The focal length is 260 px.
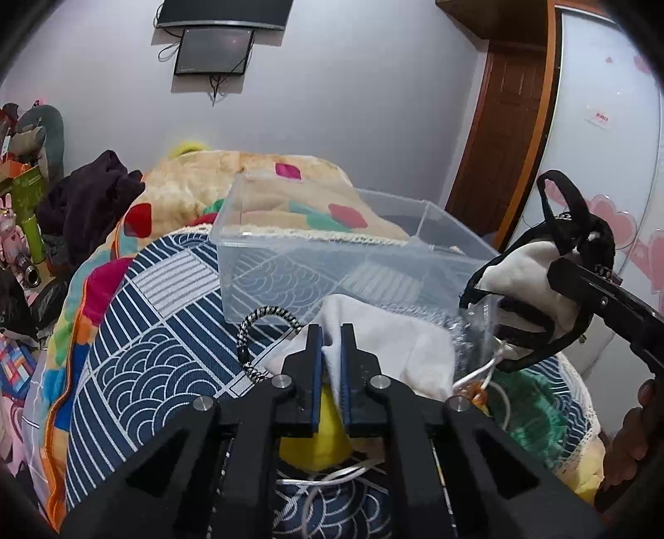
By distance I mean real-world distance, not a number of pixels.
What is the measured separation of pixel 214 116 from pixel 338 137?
0.795 meters

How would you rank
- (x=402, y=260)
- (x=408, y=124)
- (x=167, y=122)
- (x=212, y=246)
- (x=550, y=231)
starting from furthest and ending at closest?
(x=408, y=124) → (x=167, y=122) → (x=212, y=246) → (x=402, y=260) → (x=550, y=231)

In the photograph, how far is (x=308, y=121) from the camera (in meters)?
1.377

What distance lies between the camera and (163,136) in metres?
1.046

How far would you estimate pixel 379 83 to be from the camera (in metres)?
1.364

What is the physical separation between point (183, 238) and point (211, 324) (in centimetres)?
14.6

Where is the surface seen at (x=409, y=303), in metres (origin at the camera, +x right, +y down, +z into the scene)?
(0.063, 0.029, 0.202)

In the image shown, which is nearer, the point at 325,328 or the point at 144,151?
the point at 325,328

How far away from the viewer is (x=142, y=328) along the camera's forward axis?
0.145 m

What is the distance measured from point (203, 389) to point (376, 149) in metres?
1.846

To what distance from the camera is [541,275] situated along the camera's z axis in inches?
4.03

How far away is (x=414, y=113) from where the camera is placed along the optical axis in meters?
1.602

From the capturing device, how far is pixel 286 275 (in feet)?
0.521

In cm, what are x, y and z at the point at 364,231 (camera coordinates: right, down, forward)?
(4.4, -5.0, 35.3)

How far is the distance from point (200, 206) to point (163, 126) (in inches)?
39.77

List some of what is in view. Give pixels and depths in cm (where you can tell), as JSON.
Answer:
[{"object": "beige blanket", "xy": [257, 186], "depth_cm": 27.3}, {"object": "white cloth", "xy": [394, 344], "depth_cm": 12.1}, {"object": "clear plastic box", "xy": [332, 265]}, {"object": "black-and-white cord", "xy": [257, 331]}, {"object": "dark purple garment", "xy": [86, 199]}]

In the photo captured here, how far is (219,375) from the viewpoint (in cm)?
14.0

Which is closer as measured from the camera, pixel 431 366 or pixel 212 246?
pixel 431 366
